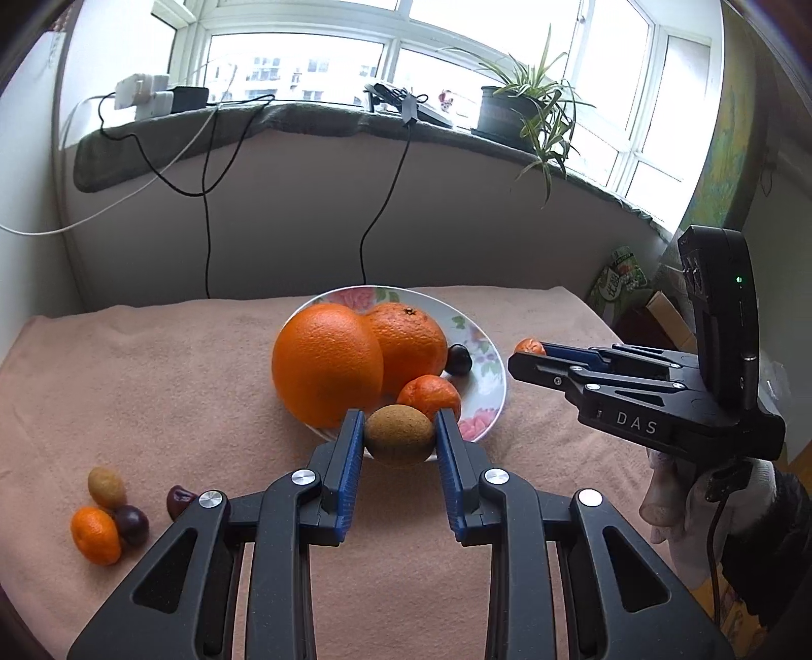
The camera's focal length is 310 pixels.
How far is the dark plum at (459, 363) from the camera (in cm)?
24.4
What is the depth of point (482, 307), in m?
0.372
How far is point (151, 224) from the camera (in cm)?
30.3
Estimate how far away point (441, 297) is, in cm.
36.8
